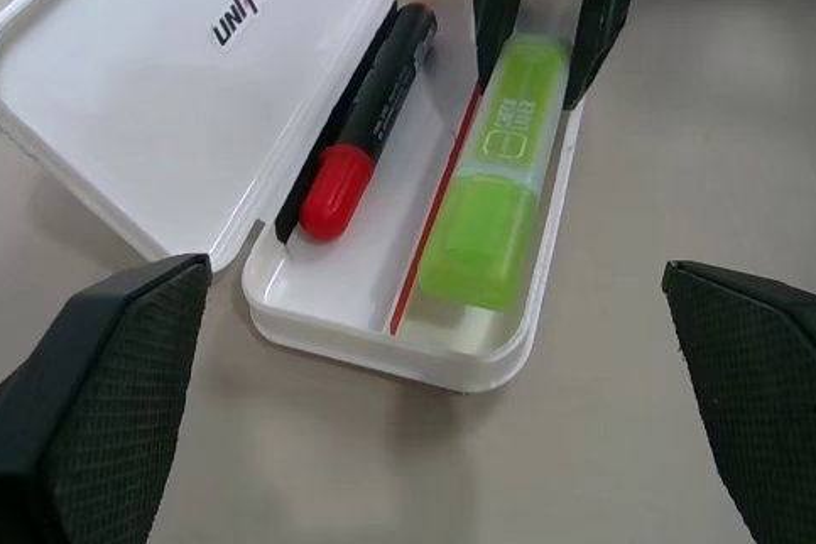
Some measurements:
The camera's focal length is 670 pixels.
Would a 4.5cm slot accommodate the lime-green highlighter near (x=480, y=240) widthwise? yes
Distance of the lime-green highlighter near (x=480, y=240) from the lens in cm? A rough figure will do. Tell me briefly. Looks like 19cm.
